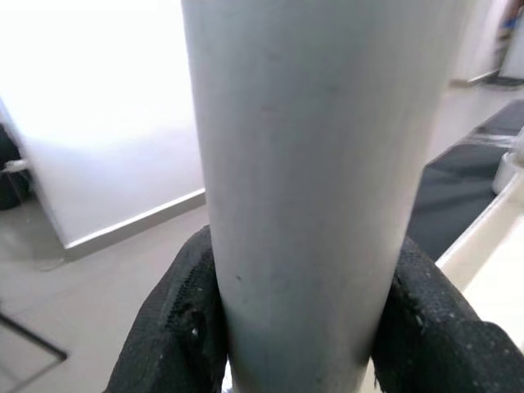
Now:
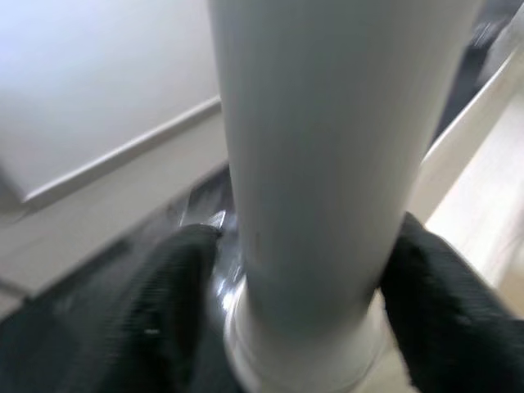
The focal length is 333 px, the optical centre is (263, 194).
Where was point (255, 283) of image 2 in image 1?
on the gripper
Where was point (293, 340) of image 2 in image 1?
out of view
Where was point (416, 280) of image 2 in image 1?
on the gripper
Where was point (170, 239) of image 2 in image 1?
on the gripper
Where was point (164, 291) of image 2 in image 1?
on the gripper
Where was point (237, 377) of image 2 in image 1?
out of view
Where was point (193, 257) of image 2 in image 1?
on the gripper
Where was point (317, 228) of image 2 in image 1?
out of view
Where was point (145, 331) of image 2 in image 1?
on the gripper
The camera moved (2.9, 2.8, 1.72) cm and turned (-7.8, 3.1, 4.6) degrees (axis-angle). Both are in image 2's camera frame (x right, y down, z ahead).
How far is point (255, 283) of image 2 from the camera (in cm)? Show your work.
Match in image 1: it moves with the camera, so can't triangulate
Depth by eye ~ 8.0 cm
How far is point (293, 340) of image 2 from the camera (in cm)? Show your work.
Match in image 1: out of view, so can't triangulate
Depth by eye ~ 8.5 cm
